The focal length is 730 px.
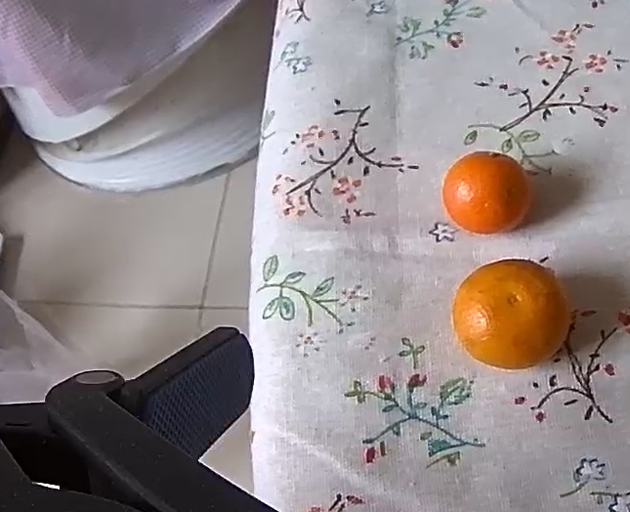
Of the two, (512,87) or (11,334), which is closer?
(512,87)

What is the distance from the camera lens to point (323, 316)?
9.49 inches

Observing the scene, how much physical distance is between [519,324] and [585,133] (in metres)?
0.10

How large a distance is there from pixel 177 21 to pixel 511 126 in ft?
1.27

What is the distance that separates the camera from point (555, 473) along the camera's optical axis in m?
0.20

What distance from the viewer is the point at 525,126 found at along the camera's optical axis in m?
0.27

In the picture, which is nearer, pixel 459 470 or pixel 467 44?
pixel 459 470

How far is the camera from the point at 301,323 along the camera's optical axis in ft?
0.80

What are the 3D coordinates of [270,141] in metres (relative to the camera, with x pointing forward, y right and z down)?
(0.297, -0.019, -0.046)

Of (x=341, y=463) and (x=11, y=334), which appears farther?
(x=11, y=334)

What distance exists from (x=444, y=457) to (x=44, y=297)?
57.2cm

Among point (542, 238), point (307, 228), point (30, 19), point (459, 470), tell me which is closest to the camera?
point (459, 470)

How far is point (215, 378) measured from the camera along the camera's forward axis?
12.8 cm

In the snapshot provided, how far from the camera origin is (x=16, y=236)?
2.428 feet

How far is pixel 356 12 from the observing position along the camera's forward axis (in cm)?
31.5

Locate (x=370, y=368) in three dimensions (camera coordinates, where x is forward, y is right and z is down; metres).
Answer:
(0.228, 0.017, 0.036)

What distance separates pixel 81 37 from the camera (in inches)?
21.27

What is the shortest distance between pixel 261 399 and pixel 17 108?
0.59 m

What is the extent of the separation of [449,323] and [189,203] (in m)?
0.51

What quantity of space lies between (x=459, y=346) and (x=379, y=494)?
0.05 meters

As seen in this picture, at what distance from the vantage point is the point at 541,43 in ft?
0.94

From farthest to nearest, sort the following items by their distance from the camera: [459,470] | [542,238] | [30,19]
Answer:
[30,19]
[542,238]
[459,470]

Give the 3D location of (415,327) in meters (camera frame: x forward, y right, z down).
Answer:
(0.234, 0.032, 0.023)
